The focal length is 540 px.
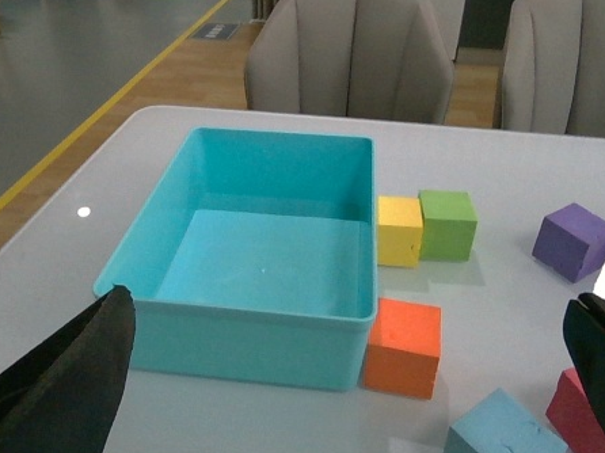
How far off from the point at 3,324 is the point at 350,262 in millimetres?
381

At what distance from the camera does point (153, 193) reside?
57.6 centimetres

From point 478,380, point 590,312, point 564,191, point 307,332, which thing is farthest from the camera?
point 564,191

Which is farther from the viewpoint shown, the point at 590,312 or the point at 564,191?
the point at 564,191

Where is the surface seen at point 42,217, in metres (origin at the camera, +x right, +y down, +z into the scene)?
(-0.348, -0.012, 0.718)

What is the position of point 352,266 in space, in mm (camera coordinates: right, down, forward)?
(57, 46, 634)

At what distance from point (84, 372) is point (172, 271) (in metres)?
0.56

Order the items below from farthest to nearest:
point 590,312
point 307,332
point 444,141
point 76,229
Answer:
point 444,141, point 76,229, point 307,332, point 590,312

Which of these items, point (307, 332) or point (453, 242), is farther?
point (453, 242)

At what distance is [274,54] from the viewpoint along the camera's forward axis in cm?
100.6

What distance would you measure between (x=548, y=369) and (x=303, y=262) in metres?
0.28

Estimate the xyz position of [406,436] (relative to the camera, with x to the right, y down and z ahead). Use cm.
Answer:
(8.8, 17.6, 46.8)

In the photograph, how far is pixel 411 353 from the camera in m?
0.46

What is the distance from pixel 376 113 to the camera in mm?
1072

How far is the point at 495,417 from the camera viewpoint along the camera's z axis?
1.353ft

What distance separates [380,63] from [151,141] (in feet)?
1.50

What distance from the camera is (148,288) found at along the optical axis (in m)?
0.57

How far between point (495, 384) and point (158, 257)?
0.36 meters

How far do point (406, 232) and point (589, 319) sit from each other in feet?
1.69

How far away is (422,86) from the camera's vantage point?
1.01 meters

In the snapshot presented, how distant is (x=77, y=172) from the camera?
81.3 cm

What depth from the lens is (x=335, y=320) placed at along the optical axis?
431 millimetres

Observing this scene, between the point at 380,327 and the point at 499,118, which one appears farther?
the point at 499,118
